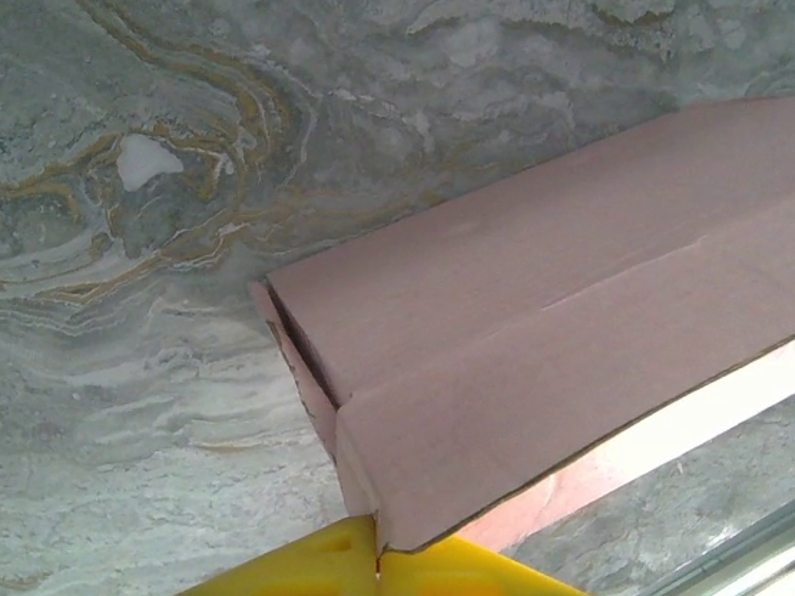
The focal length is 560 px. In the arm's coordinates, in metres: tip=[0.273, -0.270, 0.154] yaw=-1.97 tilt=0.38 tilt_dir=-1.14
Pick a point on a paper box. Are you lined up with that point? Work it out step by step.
Paper box: at (504, 354)
Spot straight below the gripper: (283, 370)
Gap right in the picture ≈ 0.033 m
Gap up in the picture ≈ 0.028 m
Picture right, in the arm's axes = (cos(yaw), sin(yaw)) = (cos(-1.97), sin(-1.97)) = (-0.389, -0.921)
Picture up, in the arm's axes = (-sin(yaw), cos(yaw)) = (0.921, -0.389)
Move = gap right * picture right + gap up * picture up = 0.033 * (-0.389, -0.921) + 0.028 * (0.921, -0.389) = (0.013, -0.041) m
Goal = tip + move = (0.273, -0.270) + (0.013, -0.041) = (0.286, -0.311) m
Length of the move = sqrt(0.013^2 + (-0.041)^2) = 0.043 m
Lined up (within 0.02 m)? 0.043 >= 0.02, so no
